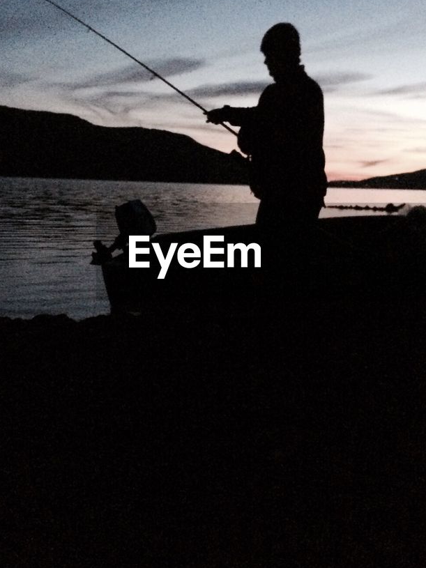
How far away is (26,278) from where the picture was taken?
17.3 meters

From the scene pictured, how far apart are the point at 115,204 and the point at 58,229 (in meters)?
36.0

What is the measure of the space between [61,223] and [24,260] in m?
17.3

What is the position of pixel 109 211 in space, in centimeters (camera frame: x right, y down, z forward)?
(-986, -691, 5428)

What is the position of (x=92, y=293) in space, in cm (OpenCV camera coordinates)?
(-334, 27, 1583)

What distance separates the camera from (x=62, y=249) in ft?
79.3

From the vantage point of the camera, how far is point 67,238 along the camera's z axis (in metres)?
28.4

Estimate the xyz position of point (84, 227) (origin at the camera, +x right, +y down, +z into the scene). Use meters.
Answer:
(-8.08, -3.55, 35.80)

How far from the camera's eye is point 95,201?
7132cm

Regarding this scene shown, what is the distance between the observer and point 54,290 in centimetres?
1587

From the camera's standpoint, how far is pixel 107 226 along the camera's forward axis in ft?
125

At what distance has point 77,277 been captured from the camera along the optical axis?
707 inches

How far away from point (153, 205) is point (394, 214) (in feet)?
180

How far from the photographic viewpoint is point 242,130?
5359 millimetres

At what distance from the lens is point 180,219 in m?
42.2

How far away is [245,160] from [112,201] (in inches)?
2817
